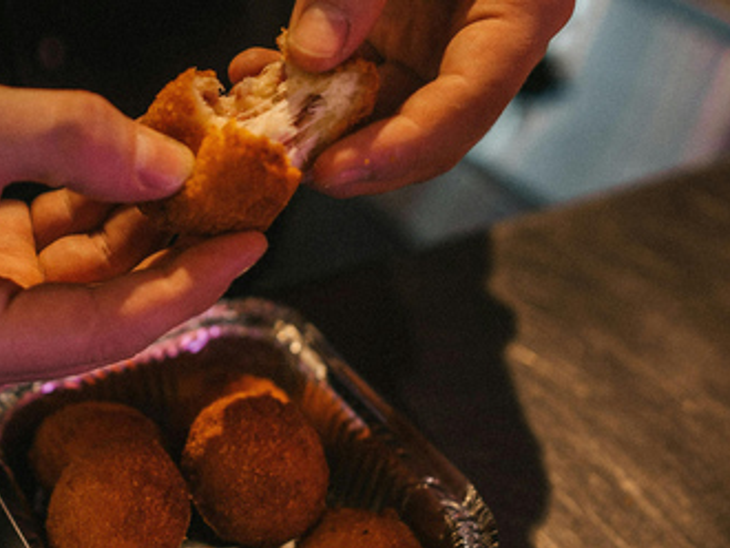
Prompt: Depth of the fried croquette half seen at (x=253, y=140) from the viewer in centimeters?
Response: 24.5

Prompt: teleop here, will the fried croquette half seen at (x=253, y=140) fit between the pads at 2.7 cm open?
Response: No

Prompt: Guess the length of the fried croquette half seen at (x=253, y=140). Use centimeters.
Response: 7.2

